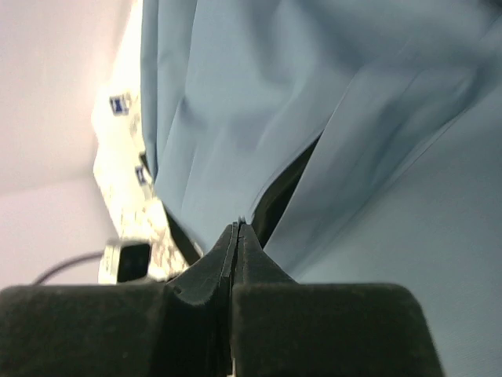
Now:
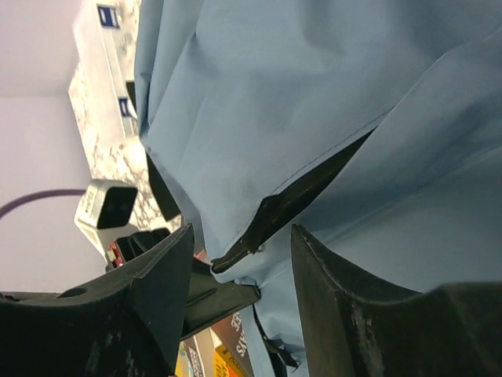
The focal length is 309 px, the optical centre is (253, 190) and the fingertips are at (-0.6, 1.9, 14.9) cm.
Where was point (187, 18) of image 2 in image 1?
[176, 87]
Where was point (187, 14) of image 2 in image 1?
[176, 84]
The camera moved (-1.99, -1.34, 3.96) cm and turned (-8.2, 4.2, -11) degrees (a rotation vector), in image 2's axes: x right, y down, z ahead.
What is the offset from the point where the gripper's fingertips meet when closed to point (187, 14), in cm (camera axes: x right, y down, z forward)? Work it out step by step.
Same point in image 1: (176, 84)
Lens distortion: small
Corrected for the turn = (176, 84) rotated by (8.2, -4.2, 11) degrees = (174, 13)
Disparity in x = 174 − 187 = -13 px
Pixels from centre = 174 − 253 = -79 px
Depth = (focal length × move right − pixels from centre × move ahead) ÷ disparity = (309 × (-1.99) − (-79) × 3.96) ÷ (-13) = (-614.91 − (-312.84)) ÷ (-13) = -302.07 ÷ (-13) = 23.2 cm
Right of the camera ≈ -5.1 cm
Down from the camera ≈ -13.4 cm
Offset = (right, down, depth) − fingertips = (-5.1, -13.4, 23.2) − (-0.6, 1.9, 14.9) = (-4.5, -15.3, 8.3) cm
Is that point where the fingertips would close? no
